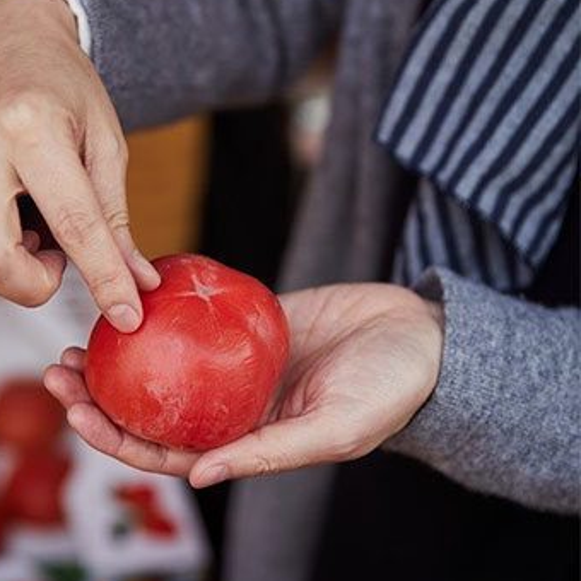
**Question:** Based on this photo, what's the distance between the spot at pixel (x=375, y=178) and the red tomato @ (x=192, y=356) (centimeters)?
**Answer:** 20.5 centimeters

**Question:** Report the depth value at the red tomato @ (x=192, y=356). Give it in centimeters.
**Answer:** 64.8 centimeters

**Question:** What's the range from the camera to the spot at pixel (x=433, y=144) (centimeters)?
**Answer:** 73.6 centimeters

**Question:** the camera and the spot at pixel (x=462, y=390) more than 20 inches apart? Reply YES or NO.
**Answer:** YES

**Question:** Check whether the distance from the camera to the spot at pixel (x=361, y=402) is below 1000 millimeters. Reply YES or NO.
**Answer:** YES

